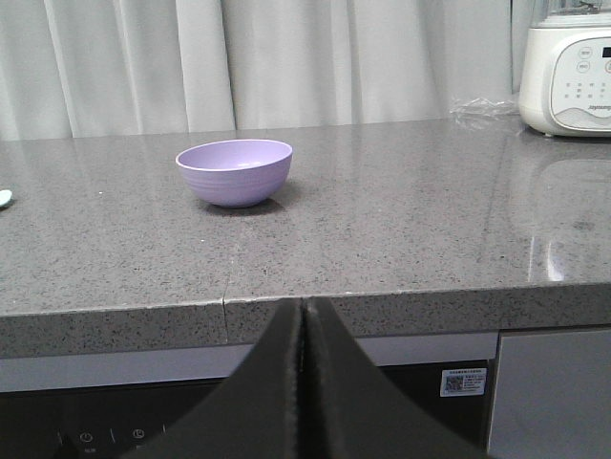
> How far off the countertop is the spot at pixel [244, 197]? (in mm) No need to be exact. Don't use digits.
Twenty-three millimetres
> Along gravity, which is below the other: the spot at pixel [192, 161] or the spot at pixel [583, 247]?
The spot at pixel [583, 247]
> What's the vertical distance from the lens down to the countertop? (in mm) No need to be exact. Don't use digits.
One hundred ninety-seven millimetres
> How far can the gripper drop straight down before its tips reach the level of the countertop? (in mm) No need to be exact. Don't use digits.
One hundred twenty-three millimetres
